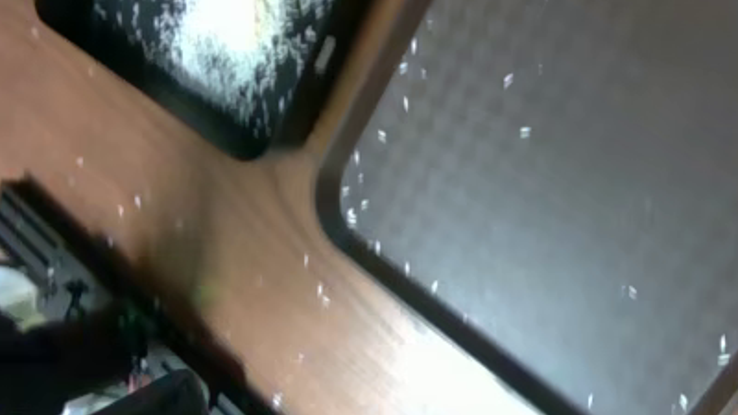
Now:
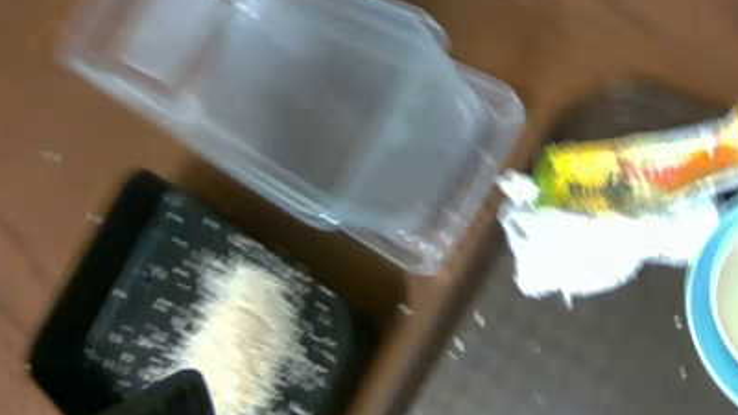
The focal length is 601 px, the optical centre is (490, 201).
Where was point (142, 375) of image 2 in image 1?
[158, 23]
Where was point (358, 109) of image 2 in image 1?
out of view
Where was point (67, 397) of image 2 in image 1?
[84, 45]
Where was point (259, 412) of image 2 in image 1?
[272, 39]
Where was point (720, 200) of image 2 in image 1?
out of view
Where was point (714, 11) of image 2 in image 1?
out of view
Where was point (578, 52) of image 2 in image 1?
out of view
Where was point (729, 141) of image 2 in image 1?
out of view
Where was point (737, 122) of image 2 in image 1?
out of view
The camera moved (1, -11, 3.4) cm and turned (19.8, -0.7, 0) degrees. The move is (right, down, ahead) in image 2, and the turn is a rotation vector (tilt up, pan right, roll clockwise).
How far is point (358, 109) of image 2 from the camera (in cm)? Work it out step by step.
Same point in image 1: out of view, so can't triangulate
Estimated depth ~ 45.8 cm
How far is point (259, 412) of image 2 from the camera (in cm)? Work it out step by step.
Same point in image 1: (272, 39)
Lens distortion: small
Without the rotation = (272, 39) rotated by (-19.8, 0.7, 0) degrees = (287, 251)
Shift in y = 251 - 412 = -161 px
Pixels from centre = 251 - 201 = 50 px
Depth = (focal length * move down - pixels from centre * move ahead) / shift = (601 * (-11) - 50 * 3.4) / (-161) = (-6611 - 170) / (-161) = -6781 / (-161) = 42.1 cm
